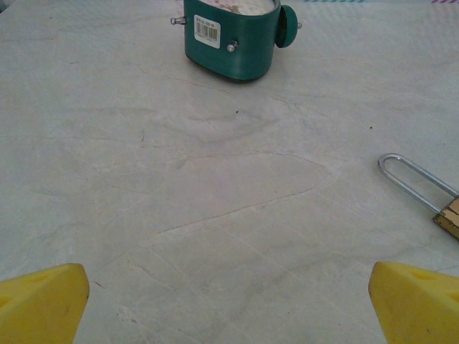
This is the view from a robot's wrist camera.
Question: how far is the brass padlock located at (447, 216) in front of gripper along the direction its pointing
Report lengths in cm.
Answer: About 6.3cm, forward only.

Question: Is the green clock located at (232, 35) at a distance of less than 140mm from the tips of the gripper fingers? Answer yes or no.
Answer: No.

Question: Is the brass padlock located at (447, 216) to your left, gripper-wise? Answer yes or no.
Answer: No.

